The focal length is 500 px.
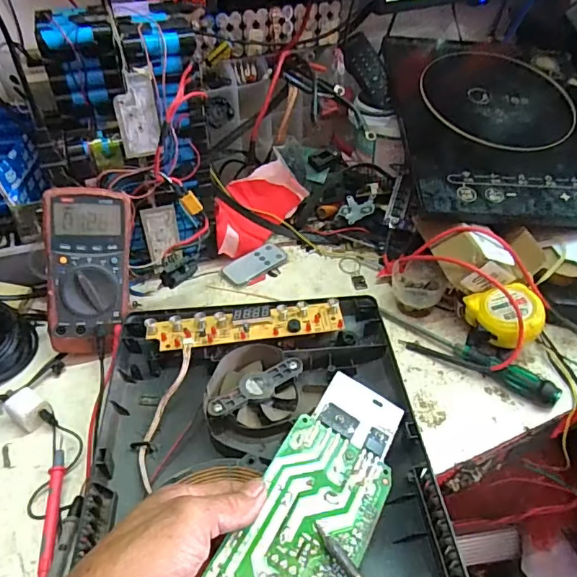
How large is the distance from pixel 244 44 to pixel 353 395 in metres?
0.516

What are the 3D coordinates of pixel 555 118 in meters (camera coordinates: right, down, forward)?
(0.350, -0.223, 0.653)

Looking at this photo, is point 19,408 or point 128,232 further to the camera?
point 128,232

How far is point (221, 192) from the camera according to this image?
2.127 ft

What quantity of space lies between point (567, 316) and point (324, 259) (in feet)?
0.974

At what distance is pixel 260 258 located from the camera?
0.657m

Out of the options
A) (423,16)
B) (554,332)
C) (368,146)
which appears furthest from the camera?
(423,16)

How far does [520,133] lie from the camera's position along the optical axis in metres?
0.628

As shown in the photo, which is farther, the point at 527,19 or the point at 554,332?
the point at 527,19

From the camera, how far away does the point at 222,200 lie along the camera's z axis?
2.119 ft

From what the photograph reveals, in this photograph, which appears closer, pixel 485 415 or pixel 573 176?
pixel 485 415

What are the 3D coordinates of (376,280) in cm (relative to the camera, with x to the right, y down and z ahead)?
(11.2, -1.0, 63.1)

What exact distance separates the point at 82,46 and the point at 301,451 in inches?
16.60

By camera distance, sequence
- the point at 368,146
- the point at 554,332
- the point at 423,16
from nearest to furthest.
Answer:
the point at 554,332, the point at 368,146, the point at 423,16

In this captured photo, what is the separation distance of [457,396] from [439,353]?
5.4 cm

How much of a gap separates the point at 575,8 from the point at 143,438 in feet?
2.761

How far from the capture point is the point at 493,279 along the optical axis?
19.94 inches

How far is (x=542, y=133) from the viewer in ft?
2.068

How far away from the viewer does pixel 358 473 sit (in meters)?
0.361

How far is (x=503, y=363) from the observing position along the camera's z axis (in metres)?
0.497

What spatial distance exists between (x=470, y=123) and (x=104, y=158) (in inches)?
20.72

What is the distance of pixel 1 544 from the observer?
39.5 cm

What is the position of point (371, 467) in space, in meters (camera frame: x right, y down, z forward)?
(0.061, 0.132, 0.366)
